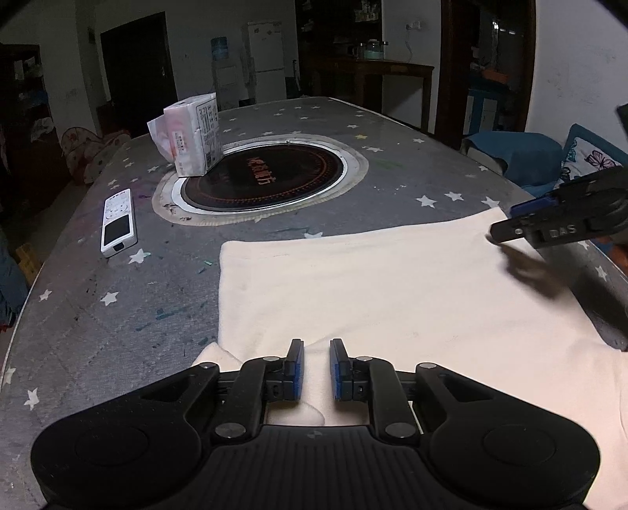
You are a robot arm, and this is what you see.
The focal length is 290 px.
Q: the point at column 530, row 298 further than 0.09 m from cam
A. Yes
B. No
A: A. Yes
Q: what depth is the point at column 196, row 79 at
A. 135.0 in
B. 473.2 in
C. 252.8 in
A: A. 135.0 in
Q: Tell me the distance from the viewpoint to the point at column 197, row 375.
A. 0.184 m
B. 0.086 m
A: B. 0.086 m
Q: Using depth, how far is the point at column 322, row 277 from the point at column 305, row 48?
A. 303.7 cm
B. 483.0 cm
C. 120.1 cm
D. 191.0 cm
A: B. 483.0 cm
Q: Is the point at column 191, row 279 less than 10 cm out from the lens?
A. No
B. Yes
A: A. No
